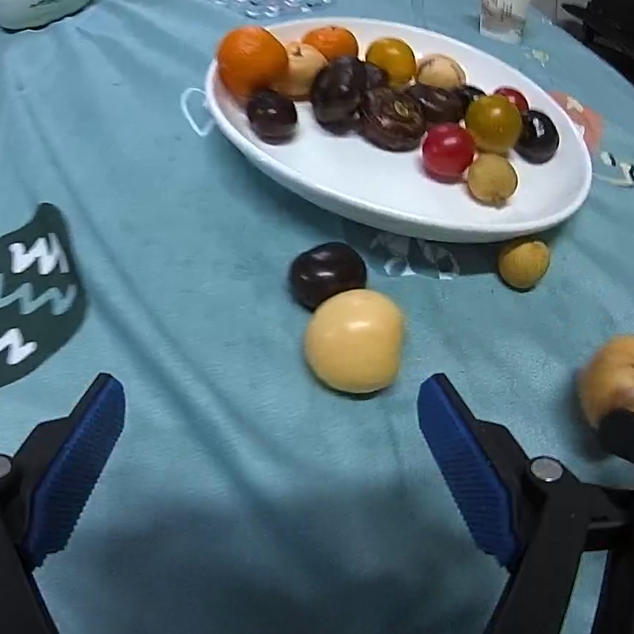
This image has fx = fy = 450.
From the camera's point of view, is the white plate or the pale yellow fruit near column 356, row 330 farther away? The white plate.
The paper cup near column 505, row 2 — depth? Approx. 39.4 centimetres.
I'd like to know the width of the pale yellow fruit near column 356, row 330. Approx. 3.5 centimetres.
